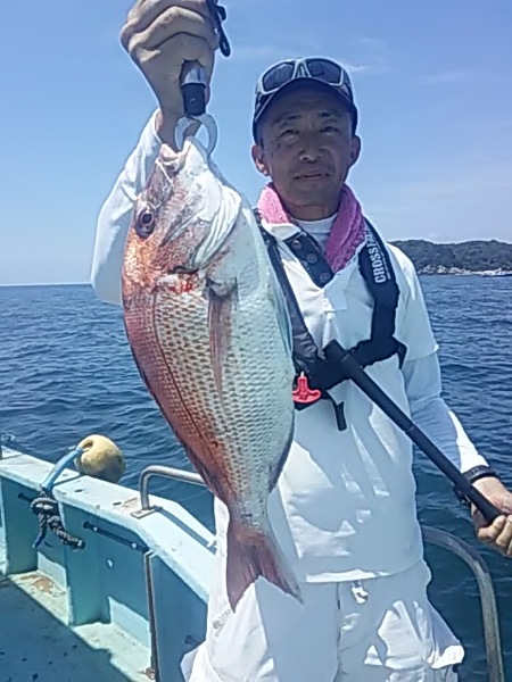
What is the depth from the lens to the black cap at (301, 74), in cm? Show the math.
Edge pixels: (253, 106), (356, 106)
Real span parallel to the image plane ~ 17.3 cm
Apparent span = 356 - 253 = 103 px
Focal length ~ 550 px
Distance from the camera = focal length * real span / apparent span = 550 * 17.3 / 103 = 92.4 cm
